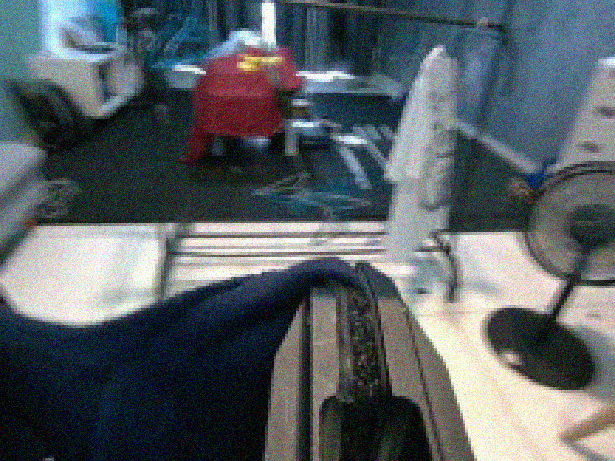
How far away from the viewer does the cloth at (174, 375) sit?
10.7 cm
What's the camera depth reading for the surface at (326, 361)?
7.1 cm
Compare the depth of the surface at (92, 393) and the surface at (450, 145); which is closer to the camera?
the surface at (92, 393)
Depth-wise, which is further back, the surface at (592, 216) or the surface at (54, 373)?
the surface at (592, 216)
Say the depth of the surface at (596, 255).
92.9 cm
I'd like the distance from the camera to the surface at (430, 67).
106.1 cm
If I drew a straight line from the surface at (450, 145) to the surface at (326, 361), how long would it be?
115.5 cm
